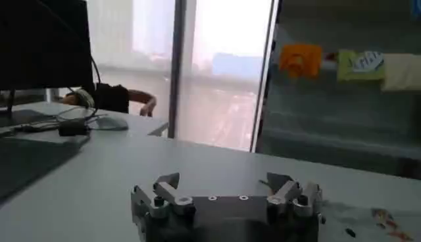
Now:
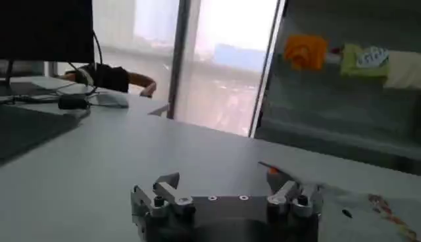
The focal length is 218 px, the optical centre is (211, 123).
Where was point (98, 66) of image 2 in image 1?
[97, 86]
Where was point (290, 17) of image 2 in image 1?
[283, 27]
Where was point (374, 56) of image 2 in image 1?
[369, 61]
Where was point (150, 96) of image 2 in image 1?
[150, 114]
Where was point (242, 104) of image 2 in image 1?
[242, 113]
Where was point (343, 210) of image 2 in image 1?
[346, 229]
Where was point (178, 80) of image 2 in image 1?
[177, 93]
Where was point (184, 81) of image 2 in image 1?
[183, 94]
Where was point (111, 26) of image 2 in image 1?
[109, 45]
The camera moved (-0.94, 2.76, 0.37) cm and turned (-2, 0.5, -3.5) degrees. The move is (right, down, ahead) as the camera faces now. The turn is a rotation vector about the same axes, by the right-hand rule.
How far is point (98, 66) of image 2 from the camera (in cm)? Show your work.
Same point in image 1: (97, 86)
Lens distortion: small
Without the rotation = (97, 86) rotated by (2, -0.5, 3.5) degrees = (96, 71)
Shift in y = 71 - 66 = 5 px, too small to triangulate
Depth by eye ≈ 160.5 cm
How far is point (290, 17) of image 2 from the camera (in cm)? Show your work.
Same point in image 1: (283, 27)
Lens distortion: small
Without the rotation = (283, 27) rotated by (2, -0.5, 3.5) degrees = (288, 23)
Shift in y = 23 - 17 = 6 px, too small to triangulate
Depth by eye ≈ 133.4 cm
